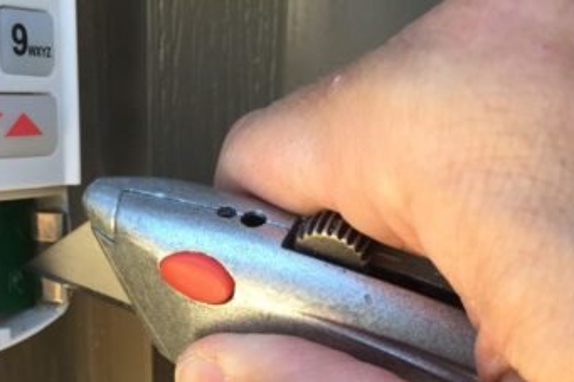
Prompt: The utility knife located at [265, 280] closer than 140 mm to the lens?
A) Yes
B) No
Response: B) No

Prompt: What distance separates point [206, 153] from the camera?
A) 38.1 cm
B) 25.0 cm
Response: A) 38.1 cm

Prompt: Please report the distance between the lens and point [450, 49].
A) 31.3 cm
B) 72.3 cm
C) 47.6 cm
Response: A) 31.3 cm

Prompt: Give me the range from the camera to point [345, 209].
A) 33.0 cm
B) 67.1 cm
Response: A) 33.0 cm

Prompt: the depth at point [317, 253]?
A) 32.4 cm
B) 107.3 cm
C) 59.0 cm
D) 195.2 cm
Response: A) 32.4 cm

